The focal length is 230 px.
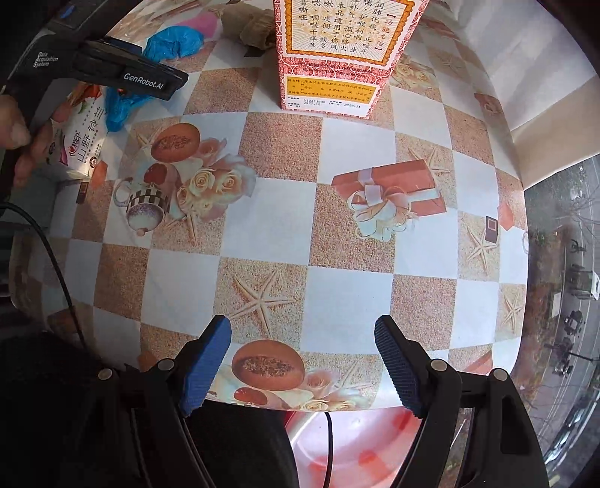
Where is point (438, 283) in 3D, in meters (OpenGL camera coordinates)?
(0.110, -0.021, -0.162)

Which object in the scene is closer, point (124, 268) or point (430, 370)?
point (430, 370)

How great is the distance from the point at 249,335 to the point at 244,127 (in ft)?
0.506

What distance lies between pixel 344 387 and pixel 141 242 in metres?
0.192

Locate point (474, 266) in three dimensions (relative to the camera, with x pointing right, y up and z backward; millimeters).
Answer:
(154, -9, -164)

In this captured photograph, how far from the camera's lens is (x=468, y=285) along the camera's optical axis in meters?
0.164

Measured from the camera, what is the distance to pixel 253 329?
0.503 ft

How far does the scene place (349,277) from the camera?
0.519ft

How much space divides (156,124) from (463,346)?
335 mm

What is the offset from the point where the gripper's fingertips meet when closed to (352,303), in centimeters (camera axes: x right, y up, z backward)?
(3.5, 0.4, -2.9)

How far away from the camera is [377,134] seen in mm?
161

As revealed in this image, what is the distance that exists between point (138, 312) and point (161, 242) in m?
0.061

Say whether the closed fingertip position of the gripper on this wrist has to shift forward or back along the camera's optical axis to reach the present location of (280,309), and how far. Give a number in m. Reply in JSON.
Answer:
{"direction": "forward", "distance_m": 0.026}

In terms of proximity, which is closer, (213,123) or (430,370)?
(430,370)

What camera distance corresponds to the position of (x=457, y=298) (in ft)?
0.534

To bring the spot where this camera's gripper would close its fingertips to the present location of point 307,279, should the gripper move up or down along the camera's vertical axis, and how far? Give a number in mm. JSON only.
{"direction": "up", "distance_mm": 21}

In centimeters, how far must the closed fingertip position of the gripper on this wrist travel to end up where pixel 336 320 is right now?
3.7

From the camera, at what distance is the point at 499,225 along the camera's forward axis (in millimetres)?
166

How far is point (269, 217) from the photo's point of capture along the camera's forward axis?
0.154 meters

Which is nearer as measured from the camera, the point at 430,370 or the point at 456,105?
the point at 430,370

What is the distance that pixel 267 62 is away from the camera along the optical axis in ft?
0.522

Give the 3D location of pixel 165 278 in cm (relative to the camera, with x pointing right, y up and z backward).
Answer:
(-9.9, -1.6, -14.9)

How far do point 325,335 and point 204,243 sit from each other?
10.6 cm

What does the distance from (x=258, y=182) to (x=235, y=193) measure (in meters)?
0.018

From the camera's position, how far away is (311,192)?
157 millimetres
